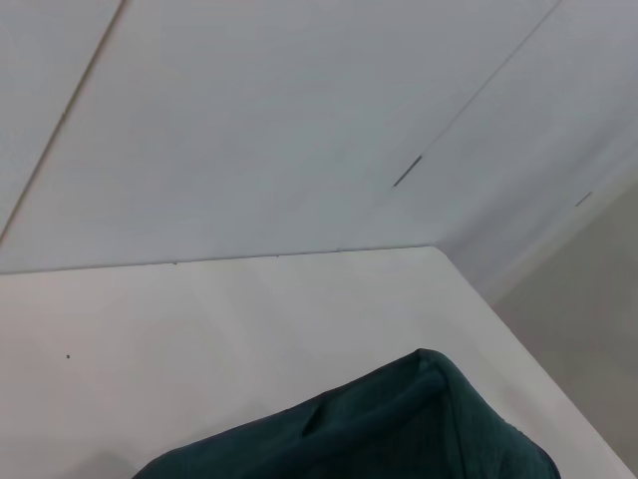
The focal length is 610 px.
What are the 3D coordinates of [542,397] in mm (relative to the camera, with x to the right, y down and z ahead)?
(291, 196, 775)

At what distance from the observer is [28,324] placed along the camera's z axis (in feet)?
1.241

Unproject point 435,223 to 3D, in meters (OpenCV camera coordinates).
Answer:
(0.162, -0.026, 0.802)

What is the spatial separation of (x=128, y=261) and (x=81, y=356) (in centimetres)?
9.6

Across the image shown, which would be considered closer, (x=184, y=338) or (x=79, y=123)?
(x=79, y=123)

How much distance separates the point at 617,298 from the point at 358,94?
1205 mm

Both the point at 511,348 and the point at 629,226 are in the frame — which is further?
the point at 629,226

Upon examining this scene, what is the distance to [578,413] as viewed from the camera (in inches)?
31.99

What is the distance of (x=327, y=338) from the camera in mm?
568

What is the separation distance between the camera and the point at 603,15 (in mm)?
578

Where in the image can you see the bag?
(398, 428)

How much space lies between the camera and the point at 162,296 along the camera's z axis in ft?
1.536

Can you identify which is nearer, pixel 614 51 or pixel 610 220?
pixel 614 51

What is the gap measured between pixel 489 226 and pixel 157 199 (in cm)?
66.9

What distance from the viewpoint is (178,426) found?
0.395 meters

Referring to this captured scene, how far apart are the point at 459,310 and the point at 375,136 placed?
0.360 m

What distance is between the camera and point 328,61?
0.402 meters

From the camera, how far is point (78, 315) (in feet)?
1.334
